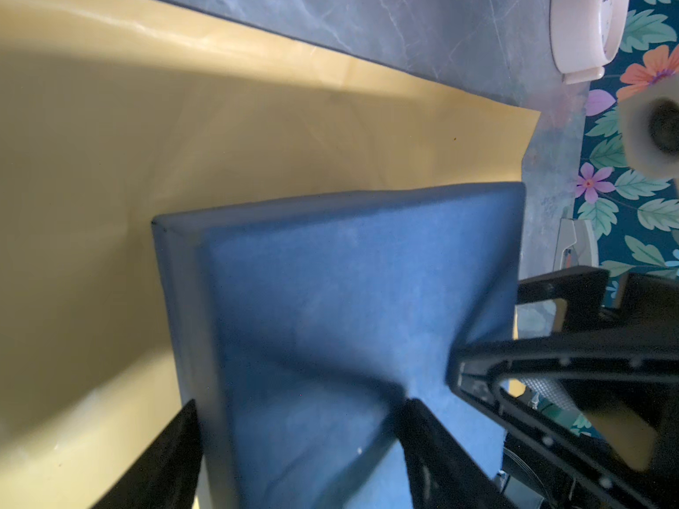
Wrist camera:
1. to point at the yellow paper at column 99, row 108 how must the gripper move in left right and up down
6.6 centimeters to the left, 8.2 centimeters up
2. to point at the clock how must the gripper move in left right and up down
28.0 centimeters to the right, 15.4 centimeters up
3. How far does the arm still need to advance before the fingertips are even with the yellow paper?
approx. 4.4 centimeters
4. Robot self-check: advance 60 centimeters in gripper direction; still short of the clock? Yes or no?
no
